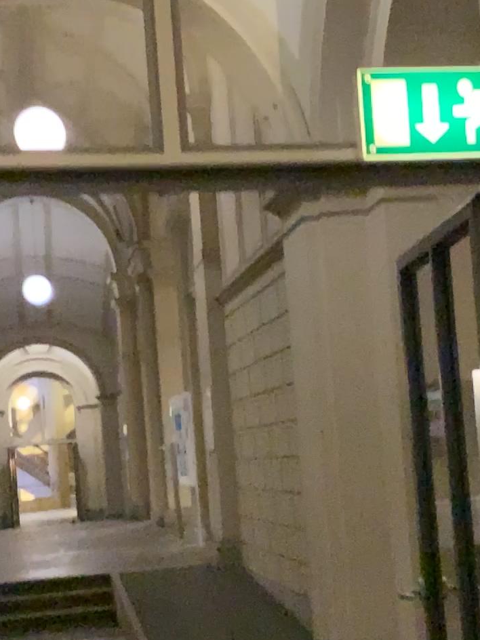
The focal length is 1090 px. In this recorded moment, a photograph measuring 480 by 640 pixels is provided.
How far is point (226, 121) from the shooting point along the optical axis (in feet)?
8.25

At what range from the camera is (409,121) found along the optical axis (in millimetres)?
2523

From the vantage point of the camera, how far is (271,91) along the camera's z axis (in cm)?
255

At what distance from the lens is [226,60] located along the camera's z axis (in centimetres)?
254

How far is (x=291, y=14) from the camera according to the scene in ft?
8.43
